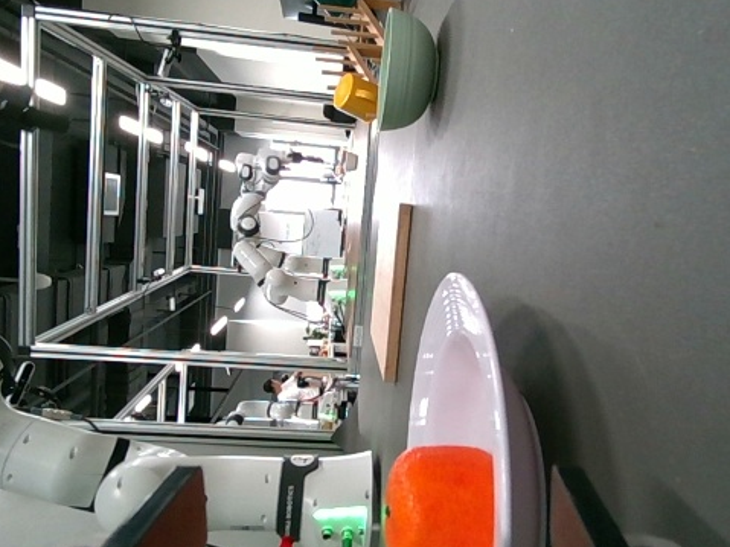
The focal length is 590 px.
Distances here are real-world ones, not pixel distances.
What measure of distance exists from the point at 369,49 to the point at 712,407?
1129 mm

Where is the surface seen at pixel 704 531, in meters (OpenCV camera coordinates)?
(0.085, 0.064, 0.140)

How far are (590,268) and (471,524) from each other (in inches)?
4.83

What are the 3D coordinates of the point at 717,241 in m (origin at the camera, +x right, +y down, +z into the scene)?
(0.091, -0.008, 0.145)

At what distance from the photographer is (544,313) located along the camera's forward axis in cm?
26.2

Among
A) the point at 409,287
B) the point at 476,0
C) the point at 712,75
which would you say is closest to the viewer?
the point at 712,75

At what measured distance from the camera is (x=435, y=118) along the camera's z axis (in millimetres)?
626

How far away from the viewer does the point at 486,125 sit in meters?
0.40

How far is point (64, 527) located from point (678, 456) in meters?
1.13

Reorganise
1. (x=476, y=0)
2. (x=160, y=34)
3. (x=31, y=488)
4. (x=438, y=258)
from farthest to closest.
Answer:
(x=160, y=34), (x=31, y=488), (x=438, y=258), (x=476, y=0)

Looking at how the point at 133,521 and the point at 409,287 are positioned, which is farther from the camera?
the point at 409,287

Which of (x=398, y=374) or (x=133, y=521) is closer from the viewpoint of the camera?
(x=133, y=521)

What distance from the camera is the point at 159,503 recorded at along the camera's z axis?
134 millimetres

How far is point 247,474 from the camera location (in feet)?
2.95

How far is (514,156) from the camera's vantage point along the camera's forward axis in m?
0.33

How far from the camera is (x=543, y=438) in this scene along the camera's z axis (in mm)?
254

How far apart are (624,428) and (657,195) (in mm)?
75

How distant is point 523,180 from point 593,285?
10.7 cm

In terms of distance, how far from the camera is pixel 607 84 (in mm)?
216

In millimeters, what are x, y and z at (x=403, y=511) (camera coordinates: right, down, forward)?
(18, 109, 267)

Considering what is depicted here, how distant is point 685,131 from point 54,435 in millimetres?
967

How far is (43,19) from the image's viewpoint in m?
2.08

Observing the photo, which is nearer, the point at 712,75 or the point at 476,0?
the point at 712,75
